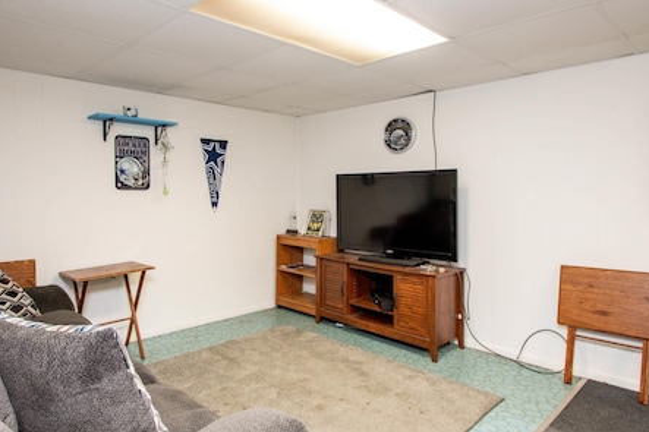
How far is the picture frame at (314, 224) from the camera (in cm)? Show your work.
Opposite edges: (316, 209), (316, 236)
True span ≈ 31.0 cm
Span in pixels = 236 - 209 = 27 px
Focal length ≈ 440 px
Depth = focal length * true span / span in pixels = 440 * 31.0 / 27 = 505.2 cm
